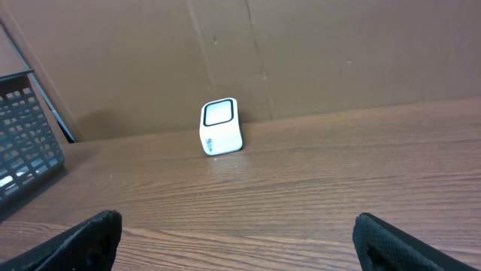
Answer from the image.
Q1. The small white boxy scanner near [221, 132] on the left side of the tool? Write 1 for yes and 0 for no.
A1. 1

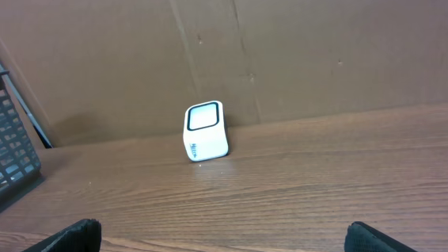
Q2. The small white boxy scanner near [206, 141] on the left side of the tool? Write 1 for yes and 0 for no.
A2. 1

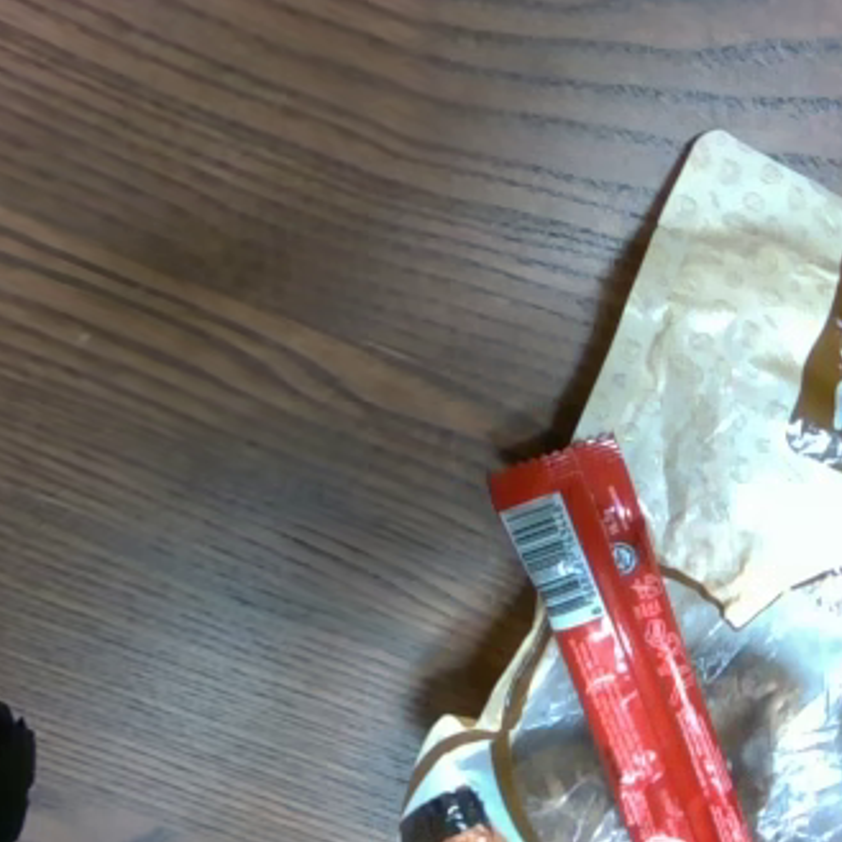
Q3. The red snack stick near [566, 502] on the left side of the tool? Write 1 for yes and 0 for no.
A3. 0

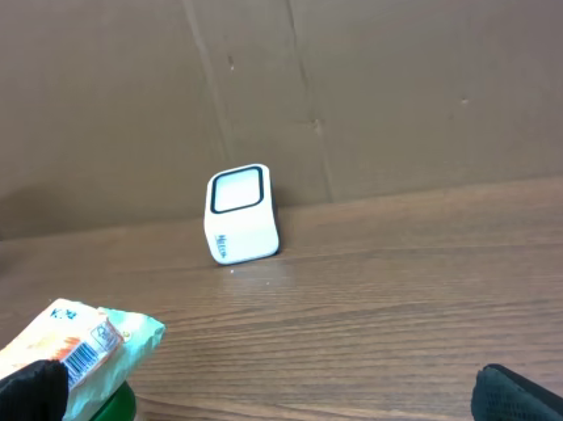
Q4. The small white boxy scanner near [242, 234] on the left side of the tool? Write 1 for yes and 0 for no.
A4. 1

